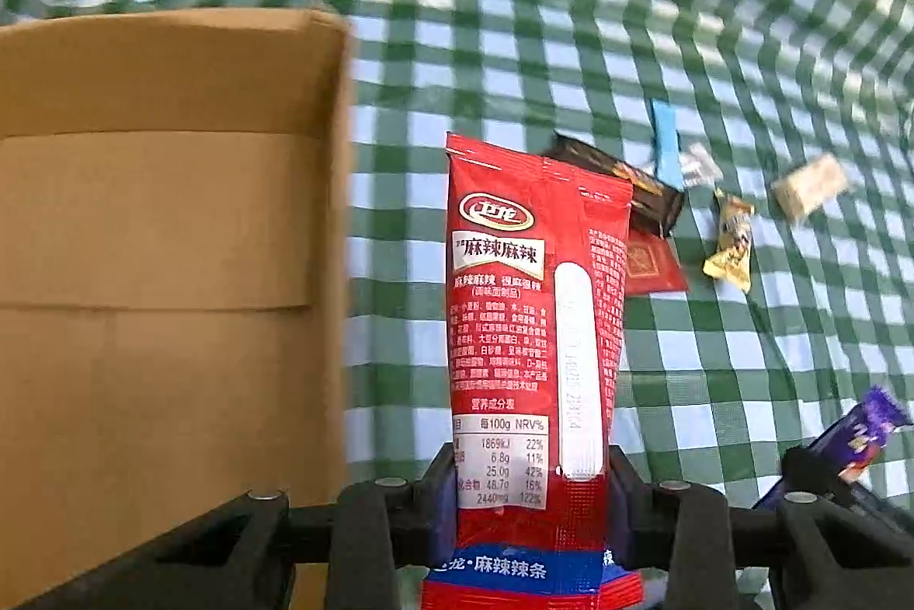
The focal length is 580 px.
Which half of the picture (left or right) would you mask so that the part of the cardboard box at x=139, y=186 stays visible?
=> right
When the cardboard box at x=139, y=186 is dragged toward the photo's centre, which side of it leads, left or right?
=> right
